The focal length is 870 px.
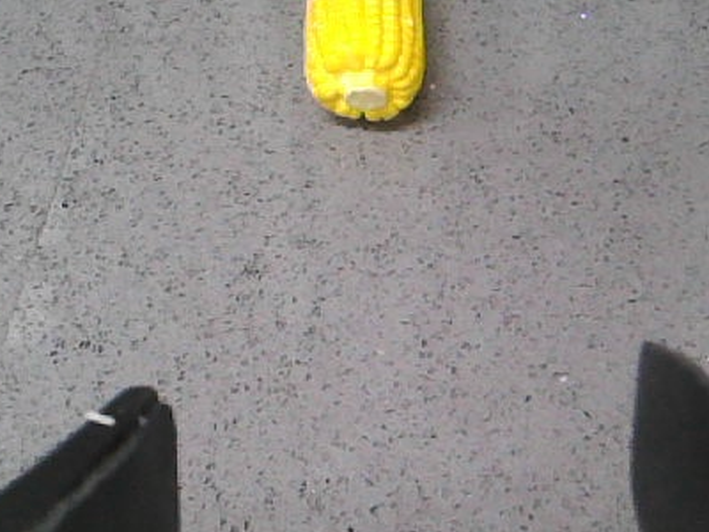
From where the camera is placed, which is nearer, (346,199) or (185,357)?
(185,357)

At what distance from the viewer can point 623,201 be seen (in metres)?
0.350

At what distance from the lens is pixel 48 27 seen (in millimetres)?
415

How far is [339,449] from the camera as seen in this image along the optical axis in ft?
0.971

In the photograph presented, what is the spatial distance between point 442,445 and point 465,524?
26mm

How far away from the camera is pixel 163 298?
33.0cm

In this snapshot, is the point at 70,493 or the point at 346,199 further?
the point at 346,199

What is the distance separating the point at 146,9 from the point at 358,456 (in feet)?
0.814

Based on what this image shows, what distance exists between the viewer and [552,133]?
0.372 m

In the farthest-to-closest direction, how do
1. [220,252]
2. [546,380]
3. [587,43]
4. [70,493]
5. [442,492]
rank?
[587,43] > [220,252] > [546,380] > [442,492] > [70,493]

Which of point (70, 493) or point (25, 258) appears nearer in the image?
point (70, 493)

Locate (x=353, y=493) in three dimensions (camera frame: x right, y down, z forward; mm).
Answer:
(0, 73, 288)

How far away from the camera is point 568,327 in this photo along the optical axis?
0.319m

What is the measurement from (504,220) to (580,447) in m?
0.095

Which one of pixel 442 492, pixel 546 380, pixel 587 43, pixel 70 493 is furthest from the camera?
pixel 587 43

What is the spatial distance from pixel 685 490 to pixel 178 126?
0.313 meters

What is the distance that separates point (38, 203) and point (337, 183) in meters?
0.120

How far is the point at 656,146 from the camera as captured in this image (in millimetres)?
366

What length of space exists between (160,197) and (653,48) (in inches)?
9.26

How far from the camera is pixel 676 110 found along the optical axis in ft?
1.241

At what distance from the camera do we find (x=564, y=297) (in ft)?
1.070

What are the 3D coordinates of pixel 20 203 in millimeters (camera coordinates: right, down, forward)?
(-133, -26, 356)

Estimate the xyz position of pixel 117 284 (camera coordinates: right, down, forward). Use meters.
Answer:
(-0.089, 0.007, 0.334)
